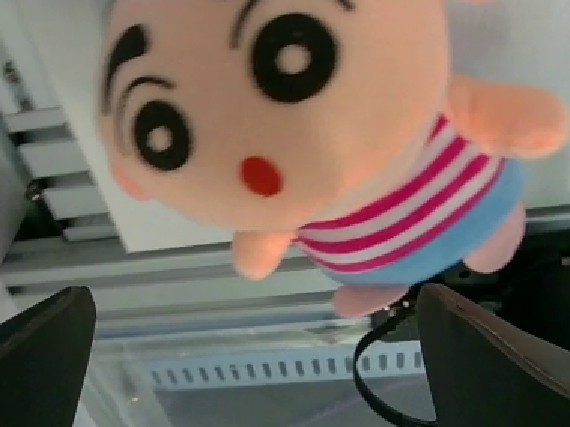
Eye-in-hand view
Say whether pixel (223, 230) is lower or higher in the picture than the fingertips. higher
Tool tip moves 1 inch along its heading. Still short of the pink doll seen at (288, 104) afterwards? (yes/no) yes
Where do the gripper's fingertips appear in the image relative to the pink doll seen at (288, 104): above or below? below
